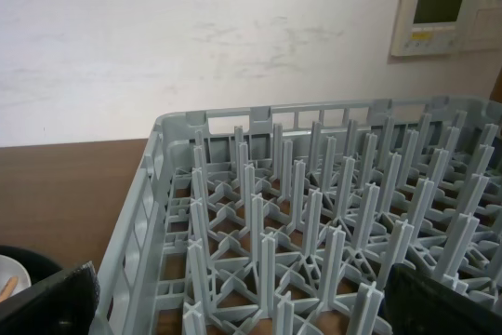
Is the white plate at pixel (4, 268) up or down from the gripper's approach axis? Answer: down
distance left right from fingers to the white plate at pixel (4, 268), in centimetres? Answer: left: 22.3 cm
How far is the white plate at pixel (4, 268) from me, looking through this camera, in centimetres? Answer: about 28.2 cm
